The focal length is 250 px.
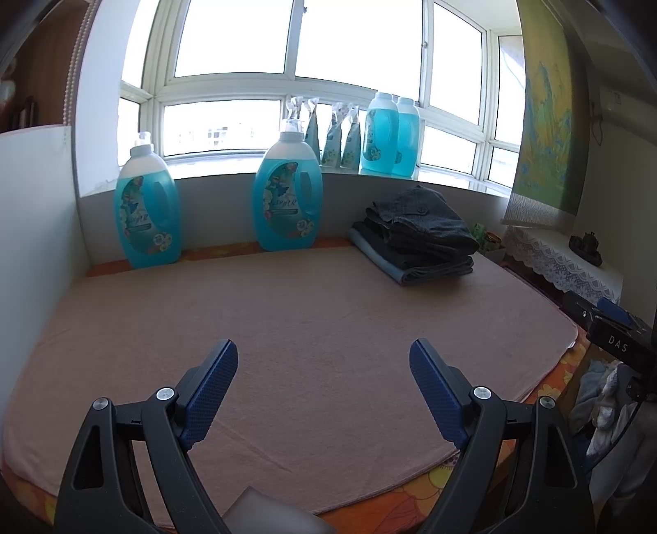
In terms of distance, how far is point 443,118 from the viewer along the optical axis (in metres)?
1.379

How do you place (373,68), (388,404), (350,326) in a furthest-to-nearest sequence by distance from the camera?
(373,68), (350,326), (388,404)

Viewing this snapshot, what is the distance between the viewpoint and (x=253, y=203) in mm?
549

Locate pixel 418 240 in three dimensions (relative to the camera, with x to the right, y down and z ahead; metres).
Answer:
(0.189, -0.064, 0.474)

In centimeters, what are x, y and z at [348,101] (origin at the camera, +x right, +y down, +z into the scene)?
(14.0, -95.3, 116.9)

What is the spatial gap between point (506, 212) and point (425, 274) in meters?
0.747

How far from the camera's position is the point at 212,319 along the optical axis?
1.167 ft

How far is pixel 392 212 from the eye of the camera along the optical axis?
59.2cm

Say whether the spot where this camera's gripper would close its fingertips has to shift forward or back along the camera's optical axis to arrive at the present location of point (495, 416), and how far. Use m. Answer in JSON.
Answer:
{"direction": "back", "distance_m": 0.073}

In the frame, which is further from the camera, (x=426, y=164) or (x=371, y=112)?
(x=426, y=164)

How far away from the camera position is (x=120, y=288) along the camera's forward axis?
401mm

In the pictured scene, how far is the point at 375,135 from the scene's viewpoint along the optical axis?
723 millimetres

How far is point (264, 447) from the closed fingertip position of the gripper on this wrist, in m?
0.158

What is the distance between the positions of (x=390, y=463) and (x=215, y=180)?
24.25 inches

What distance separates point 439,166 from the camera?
160.6cm

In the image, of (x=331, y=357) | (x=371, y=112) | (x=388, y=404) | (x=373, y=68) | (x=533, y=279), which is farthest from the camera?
(x=373, y=68)

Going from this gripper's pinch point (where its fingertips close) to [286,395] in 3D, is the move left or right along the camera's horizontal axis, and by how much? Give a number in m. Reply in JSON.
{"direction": "left", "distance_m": 0.041}

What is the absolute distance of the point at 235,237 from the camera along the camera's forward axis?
616mm

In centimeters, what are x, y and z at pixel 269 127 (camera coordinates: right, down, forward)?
(-28.5, -77.5, 117.3)

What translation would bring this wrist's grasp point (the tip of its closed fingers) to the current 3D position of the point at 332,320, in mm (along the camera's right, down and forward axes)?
(14, 38, 250)

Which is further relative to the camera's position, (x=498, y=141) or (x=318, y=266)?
(x=498, y=141)

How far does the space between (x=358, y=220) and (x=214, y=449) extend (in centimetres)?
64.7

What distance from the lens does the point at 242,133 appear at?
114.3 cm

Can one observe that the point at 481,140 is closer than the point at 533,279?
No

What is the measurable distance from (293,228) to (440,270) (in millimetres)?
345

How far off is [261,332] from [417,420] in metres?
0.236

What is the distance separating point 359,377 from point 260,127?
130.8 centimetres
